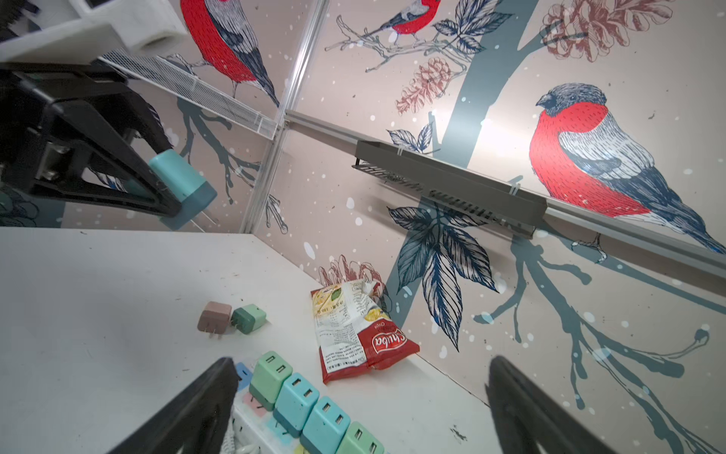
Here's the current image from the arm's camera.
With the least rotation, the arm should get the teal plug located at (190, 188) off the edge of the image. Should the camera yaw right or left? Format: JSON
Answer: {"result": "right"}
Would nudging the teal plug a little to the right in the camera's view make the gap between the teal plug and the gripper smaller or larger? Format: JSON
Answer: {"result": "smaller"}
